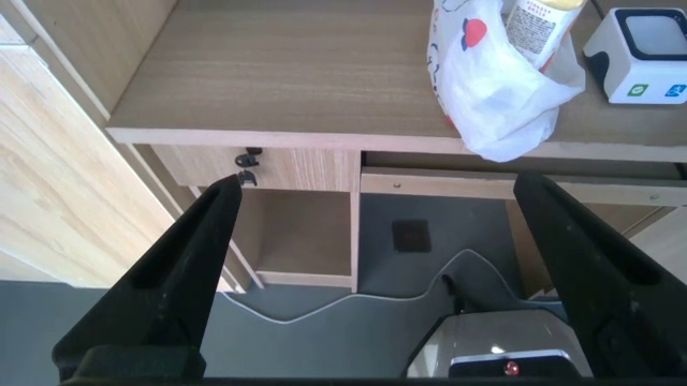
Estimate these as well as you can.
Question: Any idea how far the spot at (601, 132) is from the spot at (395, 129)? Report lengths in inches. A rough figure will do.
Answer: Around 9 inches

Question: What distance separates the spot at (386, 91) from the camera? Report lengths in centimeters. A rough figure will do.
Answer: Around 45 centimeters

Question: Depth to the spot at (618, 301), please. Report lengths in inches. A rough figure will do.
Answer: Around 3 inches

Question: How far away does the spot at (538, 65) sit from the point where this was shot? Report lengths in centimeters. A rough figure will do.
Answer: Around 39 centimeters

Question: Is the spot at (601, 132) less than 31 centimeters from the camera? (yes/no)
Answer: No

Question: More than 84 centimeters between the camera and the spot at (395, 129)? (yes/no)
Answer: No

